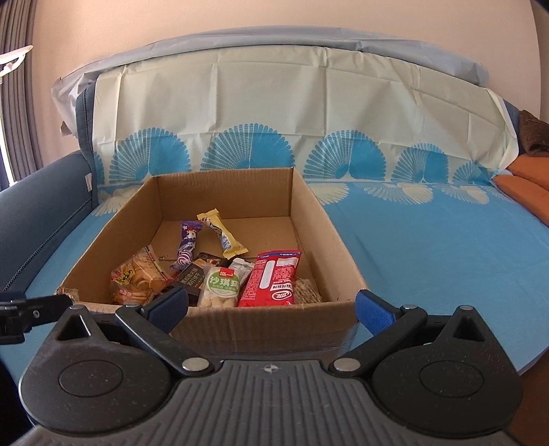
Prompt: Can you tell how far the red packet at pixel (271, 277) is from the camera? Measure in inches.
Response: 11.3 in

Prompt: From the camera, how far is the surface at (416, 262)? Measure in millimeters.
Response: 406 mm

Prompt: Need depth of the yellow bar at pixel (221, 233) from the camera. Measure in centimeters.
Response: 40.3 cm

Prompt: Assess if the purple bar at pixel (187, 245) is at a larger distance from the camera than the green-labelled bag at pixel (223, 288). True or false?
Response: true

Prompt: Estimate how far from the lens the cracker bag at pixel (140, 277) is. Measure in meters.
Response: 0.274 m

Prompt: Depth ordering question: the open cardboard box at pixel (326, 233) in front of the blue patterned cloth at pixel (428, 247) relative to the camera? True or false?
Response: true

